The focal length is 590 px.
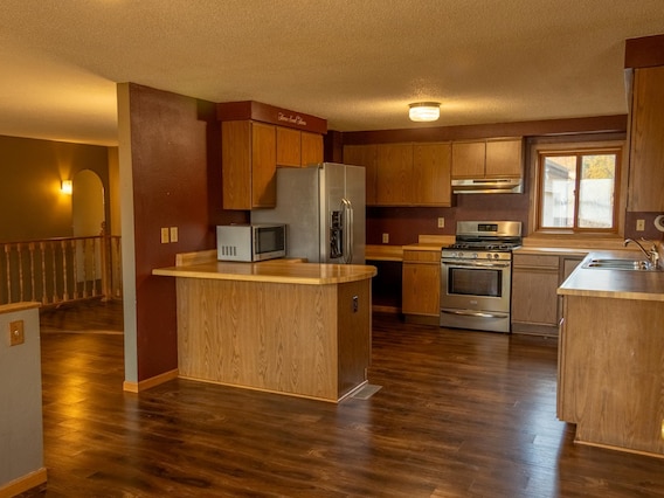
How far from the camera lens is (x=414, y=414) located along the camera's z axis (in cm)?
375

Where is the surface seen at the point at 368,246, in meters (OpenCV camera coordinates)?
(0.47, -0.04, 7.54)

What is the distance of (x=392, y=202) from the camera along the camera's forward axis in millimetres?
7061

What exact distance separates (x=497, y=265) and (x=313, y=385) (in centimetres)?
288

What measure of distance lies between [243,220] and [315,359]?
1.86 m

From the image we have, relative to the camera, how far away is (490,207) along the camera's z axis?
22.4 feet

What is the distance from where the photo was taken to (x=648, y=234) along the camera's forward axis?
6.07m

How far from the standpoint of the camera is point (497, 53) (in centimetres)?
342

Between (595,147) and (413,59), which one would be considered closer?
(413,59)

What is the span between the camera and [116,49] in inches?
130

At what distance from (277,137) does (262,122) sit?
265 millimetres

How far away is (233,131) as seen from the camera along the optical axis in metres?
5.01

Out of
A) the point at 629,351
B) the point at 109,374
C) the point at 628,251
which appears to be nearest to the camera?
the point at 629,351

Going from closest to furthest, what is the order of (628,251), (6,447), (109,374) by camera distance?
(6,447) → (109,374) → (628,251)

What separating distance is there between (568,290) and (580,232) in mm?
3457

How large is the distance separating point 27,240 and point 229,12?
21.4 ft

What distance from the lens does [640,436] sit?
3.18 m

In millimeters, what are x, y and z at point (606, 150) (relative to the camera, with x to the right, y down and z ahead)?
(2887, -1041, 6223)

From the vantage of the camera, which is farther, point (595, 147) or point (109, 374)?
point (595, 147)

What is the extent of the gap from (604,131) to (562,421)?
368 cm

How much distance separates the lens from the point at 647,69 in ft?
10.3

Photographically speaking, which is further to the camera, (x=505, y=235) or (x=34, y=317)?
(x=505, y=235)

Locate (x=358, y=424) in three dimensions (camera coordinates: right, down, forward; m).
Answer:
(0.16, 1.07, 3.59)
